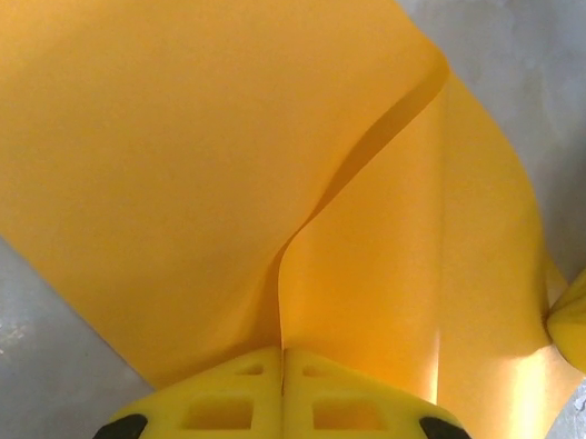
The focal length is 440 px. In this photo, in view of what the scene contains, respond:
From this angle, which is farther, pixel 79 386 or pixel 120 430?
pixel 79 386

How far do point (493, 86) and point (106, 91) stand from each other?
0.324 ft

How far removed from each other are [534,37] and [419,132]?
52mm

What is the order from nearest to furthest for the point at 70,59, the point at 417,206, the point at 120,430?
the point at 120,430
the point at 70,59
the point at 417,206

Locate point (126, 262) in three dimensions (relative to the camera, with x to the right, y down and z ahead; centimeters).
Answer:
(-3.2, 0.8, 8.4)

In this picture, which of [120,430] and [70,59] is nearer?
[120,430]

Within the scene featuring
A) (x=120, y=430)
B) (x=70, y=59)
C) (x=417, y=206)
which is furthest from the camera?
(x=417, y=206)

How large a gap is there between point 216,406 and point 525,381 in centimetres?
9.3

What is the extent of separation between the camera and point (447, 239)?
0.368ft

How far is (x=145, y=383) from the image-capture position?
8.6 centimetres

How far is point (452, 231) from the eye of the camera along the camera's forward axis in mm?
113

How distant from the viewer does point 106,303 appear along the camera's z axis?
0.271 ft

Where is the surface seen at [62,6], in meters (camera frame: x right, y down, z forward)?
(-0.043, -0.040, 0.079)

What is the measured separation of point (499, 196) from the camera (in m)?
0.119

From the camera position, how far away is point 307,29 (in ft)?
0.323

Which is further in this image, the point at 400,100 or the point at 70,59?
the point at 400,100

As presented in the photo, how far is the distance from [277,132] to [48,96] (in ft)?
0.149

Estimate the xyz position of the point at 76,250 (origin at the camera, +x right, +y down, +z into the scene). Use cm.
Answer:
(-4.1, 0.6, 8.1)

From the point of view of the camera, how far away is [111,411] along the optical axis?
0.273ft

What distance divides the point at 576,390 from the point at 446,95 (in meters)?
0.096

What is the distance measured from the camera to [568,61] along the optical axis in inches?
5.16

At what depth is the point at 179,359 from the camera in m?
0.088

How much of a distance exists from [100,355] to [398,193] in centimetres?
7.3
